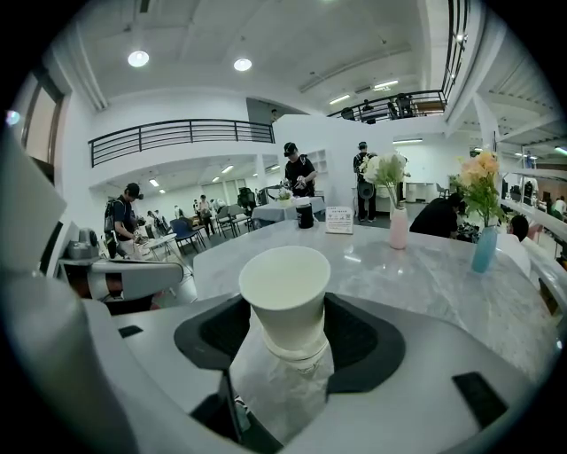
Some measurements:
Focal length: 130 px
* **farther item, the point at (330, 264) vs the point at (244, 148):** The point at (244, 148)
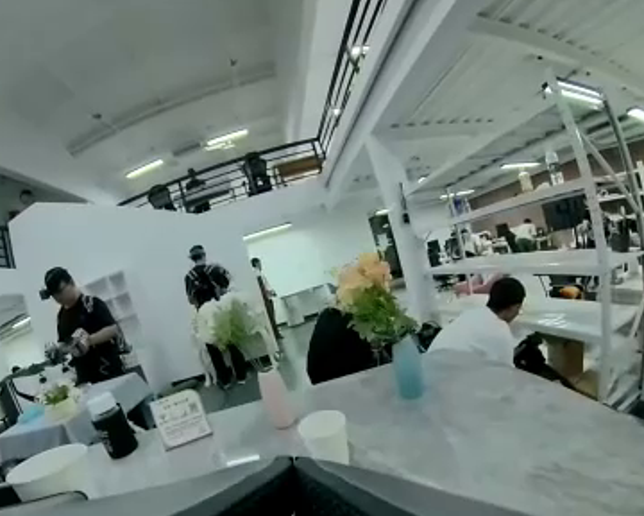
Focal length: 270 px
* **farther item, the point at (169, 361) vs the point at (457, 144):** The point at (457, 144)
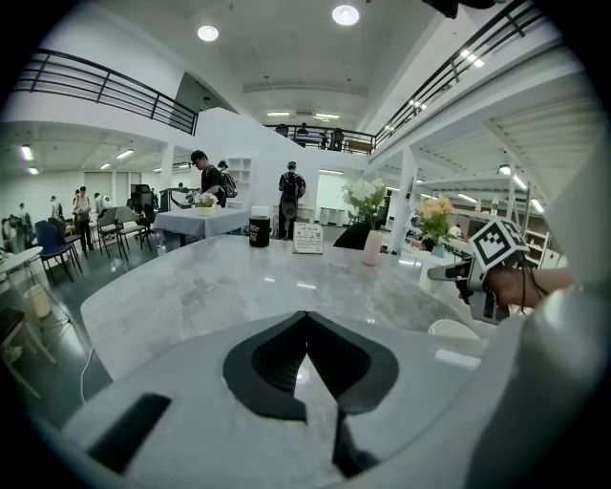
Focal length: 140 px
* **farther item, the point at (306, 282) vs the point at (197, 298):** The point at (306, 282)
